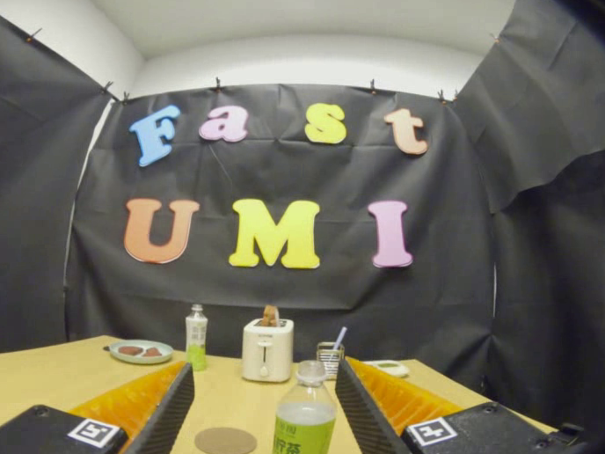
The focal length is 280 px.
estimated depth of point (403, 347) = 0.876 m
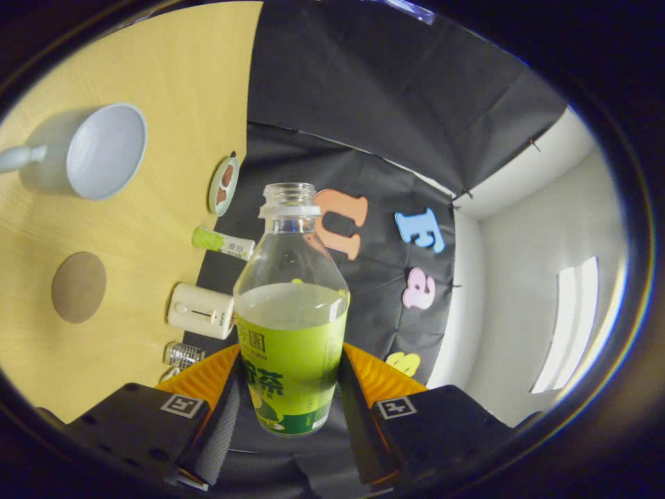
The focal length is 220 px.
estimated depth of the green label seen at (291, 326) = 0.093 m
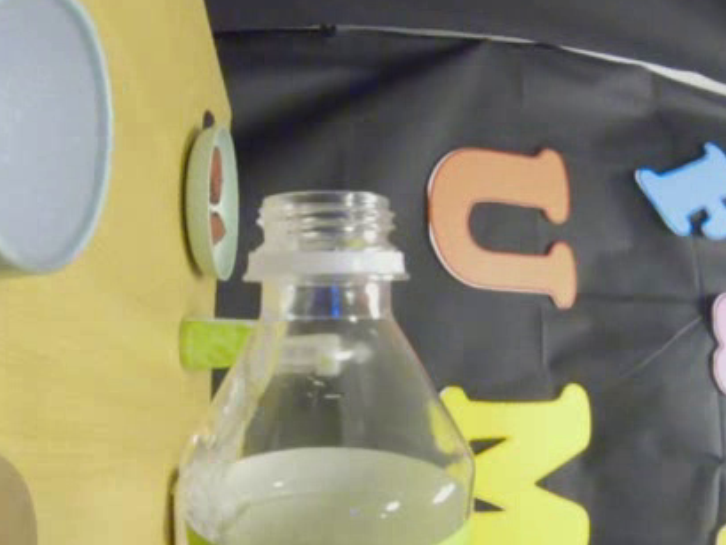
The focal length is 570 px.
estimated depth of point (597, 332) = 0.917 m
